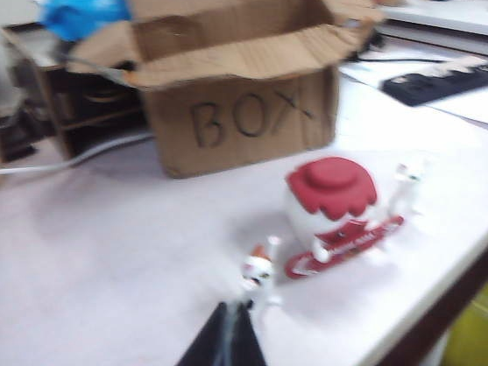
sideways offset of the doll seen at (331, 199) from fingertips:
right: 5 cm
fingertip plane to the paper box seen at (238, 95):
29 cm
forward reach from the fingertips to the doll seen at (331, 199):
15 cm
